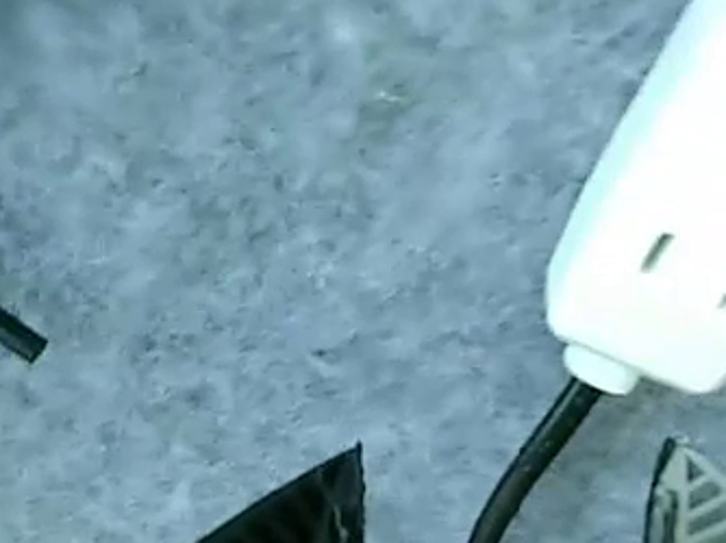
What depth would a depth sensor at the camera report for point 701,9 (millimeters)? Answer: Roughly 121 mm.
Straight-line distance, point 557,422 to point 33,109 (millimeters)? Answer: Roughly 93 mm.
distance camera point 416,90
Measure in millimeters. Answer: Roughly 138 mm.
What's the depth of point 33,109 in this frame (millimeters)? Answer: Roughly 143 mm.
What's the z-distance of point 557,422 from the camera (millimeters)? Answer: Roughly 160 mm.
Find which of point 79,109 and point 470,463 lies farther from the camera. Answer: Point 470,463.
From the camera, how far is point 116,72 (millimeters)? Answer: Roughly 139 mm.
